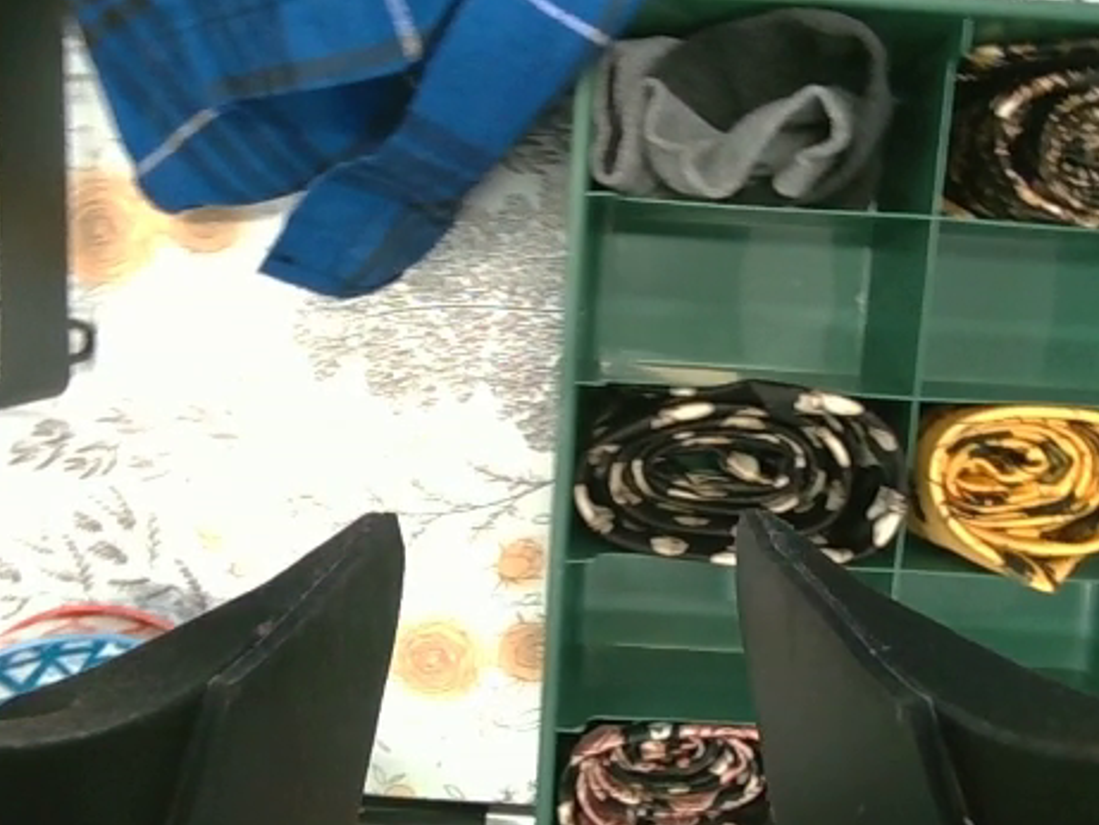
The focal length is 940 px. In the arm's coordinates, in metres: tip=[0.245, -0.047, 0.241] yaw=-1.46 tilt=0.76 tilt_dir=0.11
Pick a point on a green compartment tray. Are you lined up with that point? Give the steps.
Green compartment tray: pixel (899, 306)
Where the gripper would land, going straight down: (573, 418)
Error right in the image ≈ 0.116 m
Error up in the image ≈ 0.035 m
Image right, in the arm's axes = (cos(yaw), sin(yaw)) = (cos(-1.46), sin(-1.46)) = (0.111, -0.994)
Image up, in the arm's axes = (-sin(yaw), cos(yaw)) = (0.994, 0.111)
Move = error right × image right + error up × image up = 0.116 × (0.111, -0.994) + 0.035 × (0.994, 0.111) = (0.048, -0.111) m
Goal = tip + move = (0.245, -0.047) + (0.048, -0.111) = (0.293, -0.158) m
Distance to move = √(0.048² + (-0.111)²) = 0.121 m
Lined up (within 0.02 m)? 0.121 ≥ 0.02, so no
